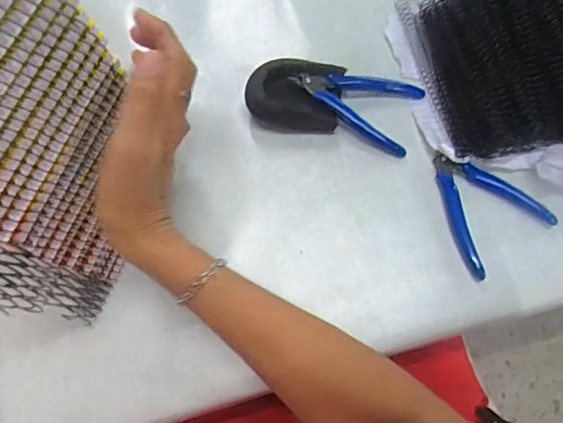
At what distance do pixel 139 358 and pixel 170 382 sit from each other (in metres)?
0.03

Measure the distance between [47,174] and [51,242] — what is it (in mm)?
49

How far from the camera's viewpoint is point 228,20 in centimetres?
46.5

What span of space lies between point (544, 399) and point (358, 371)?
1.05 metres

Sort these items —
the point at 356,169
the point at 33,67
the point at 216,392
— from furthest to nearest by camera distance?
the point at 356,169, the point at 216,392, the point at 33,67

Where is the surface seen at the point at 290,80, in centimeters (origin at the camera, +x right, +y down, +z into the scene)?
(0.9, -11.7, 41.7)

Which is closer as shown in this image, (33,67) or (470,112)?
(33,67)

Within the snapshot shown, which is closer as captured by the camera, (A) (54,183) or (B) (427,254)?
(A) (54,183)

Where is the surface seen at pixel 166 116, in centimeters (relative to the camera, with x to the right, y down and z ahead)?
(-7.3, -6.1, 30.7)

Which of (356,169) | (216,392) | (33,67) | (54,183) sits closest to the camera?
(33,67)

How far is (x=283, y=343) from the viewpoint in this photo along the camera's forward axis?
0.31 m

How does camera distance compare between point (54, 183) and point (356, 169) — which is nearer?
point (54, 183)

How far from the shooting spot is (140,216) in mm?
304

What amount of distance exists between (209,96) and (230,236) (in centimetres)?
13.2

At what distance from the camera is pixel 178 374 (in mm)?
375

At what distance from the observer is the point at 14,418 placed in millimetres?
367

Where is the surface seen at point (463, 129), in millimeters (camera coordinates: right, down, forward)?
(158, -71, 392)

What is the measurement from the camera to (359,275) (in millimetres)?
385

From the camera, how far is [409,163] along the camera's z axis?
1.340 feet

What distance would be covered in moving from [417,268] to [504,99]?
0.16 m

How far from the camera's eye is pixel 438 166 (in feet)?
1.32

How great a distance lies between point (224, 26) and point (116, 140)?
22.6 cm

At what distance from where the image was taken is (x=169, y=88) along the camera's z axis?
30.5 centimetres
